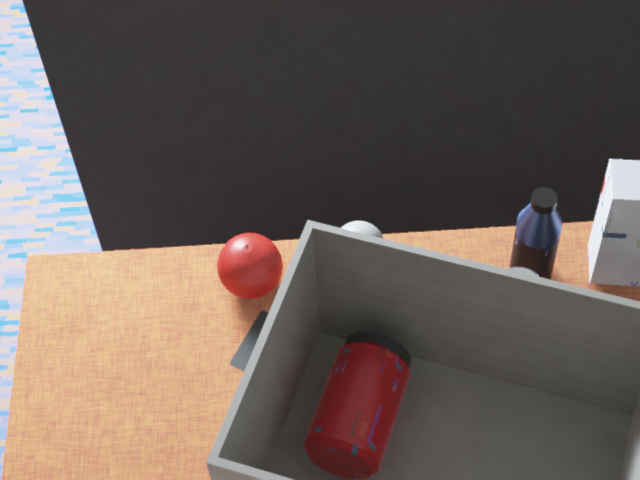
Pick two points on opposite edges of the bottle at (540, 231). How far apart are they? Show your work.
True span ≈ 5.1 cm
Endpoints: (516, 227), (559, 235)
Span in the image = sqrt((559 - 516)^2 + (235 - 227)^2) = 44 px
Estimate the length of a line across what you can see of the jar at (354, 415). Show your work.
True span ≈ 16.5 cm
Endpoints: (335, 474), (382, 334)
Span in the image = sqrt((382 - 335)^2 + (474 - 334)^2) = 148 px
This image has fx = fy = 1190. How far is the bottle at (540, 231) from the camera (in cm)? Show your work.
Distance from the camera = focal length * true span / span in the image = 1190 * 5.1 / 44 = 137.9 cm
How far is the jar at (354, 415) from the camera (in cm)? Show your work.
Distance from the camera = focal length * true span / span in the image = 1190 * 16.5 / 148 = 132.7 cm
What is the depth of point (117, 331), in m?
1.48
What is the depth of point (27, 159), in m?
2.71
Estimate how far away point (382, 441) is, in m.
1.31
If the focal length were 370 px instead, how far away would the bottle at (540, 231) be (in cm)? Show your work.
Distance from the camera = focal length * true span / span in the image = 370 * 5.1 / 44 = 42.9 cm
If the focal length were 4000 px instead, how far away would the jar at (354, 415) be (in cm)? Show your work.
Distance from the camera = focal length * true span / span in the image = 4000 * 16.5 / 148 = 445.9 cm
